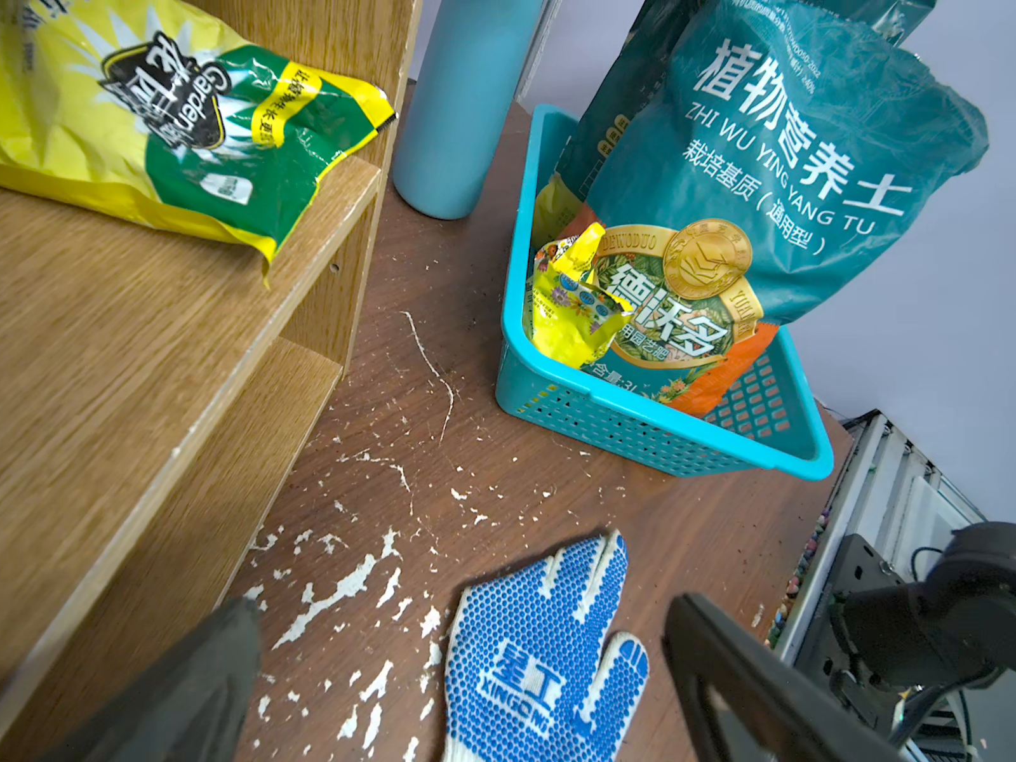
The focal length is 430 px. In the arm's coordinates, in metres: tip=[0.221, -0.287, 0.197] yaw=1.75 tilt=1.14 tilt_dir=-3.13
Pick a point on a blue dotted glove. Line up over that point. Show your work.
Blue dotted glove: pixel (536, 705)
Going straight down, the gripper lands at: (343, 677)
Error right in the image: about 0.114 m
Error up in the image: about -0.011 m
Image right, in the arm's axes = (cos(yaw), sin(yaw)) = (cos(1.75), sin(1.75)) = (-0.178, 0.984)
Image up, in the arm's axes = (-sin(yaw), cos(yaw)) = (-0.984, -0.178)
Move = error right * image right + error up * image up = 0.114 * (-0.178, 0.984) + (-0.011) * (-0.984, -0.178) = (-0.009, 0.114) m
Goal = tip + move = (0.221, -0.287) + (-0.009, 0.114) = (0.212, -0.173) m
Distance to move = sqrt((-0.009)^2 + 0.114^2) = 0.114 m
Lined up before the move (within 0.02 m)? 0.114 >= 0.02, so no
